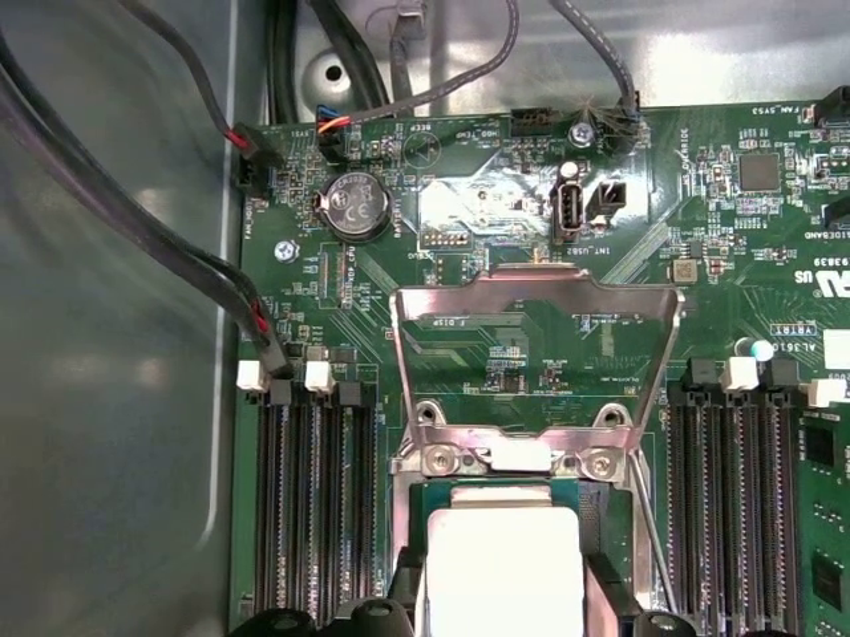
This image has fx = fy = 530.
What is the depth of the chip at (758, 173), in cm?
15.3
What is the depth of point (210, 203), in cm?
16.6
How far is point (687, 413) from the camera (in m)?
0.154
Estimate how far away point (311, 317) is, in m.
0.161
